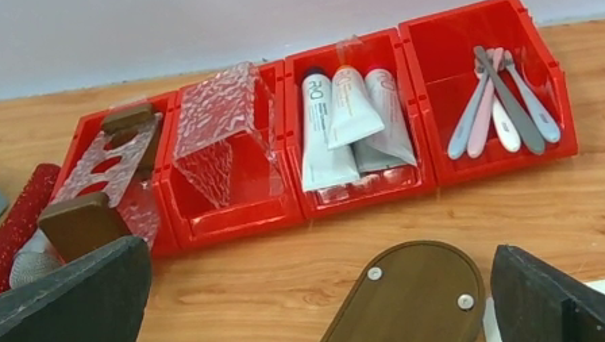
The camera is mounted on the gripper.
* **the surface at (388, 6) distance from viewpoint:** 69 cm
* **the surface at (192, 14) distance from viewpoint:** 76 cm
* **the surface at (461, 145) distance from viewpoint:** 48 cm
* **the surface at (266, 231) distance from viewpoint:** 56 cm
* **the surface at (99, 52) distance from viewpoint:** 85 cm
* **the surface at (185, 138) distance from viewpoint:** 55 cm
